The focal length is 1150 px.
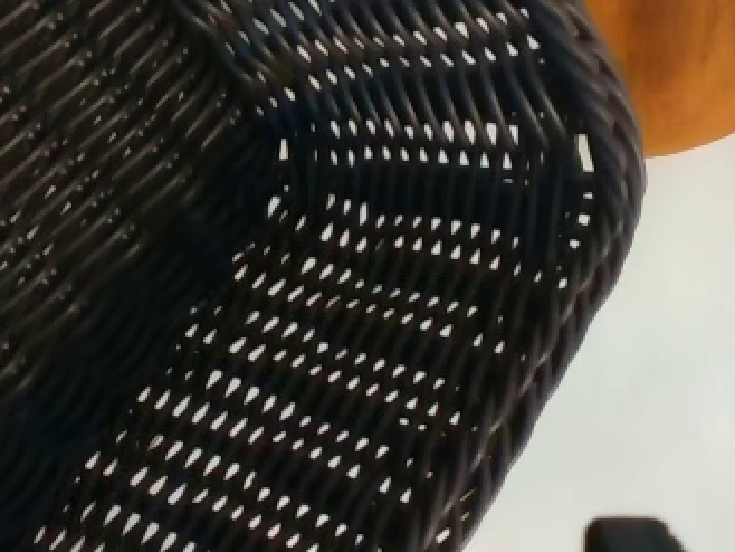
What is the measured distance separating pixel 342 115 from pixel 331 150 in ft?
0.045

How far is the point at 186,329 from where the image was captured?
34.0cm

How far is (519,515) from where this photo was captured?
0.473 meters

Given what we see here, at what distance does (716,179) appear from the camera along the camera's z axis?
0.552 metres

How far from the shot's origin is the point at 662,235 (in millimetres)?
522

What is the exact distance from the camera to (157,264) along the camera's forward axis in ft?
1.085

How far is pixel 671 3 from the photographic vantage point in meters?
0.412

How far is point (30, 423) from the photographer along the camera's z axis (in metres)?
0.311

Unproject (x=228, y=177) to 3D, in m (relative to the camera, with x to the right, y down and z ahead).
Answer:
(-0.041, -0.029, 0.343)

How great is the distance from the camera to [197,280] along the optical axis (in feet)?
1.118

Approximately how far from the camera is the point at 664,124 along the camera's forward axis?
1.409 ft

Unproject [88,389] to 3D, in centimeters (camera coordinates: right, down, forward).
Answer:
(-7.7, 3.1, 32.2)

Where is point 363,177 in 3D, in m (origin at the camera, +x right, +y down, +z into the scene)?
(-0.001, -0.028, 0.333)
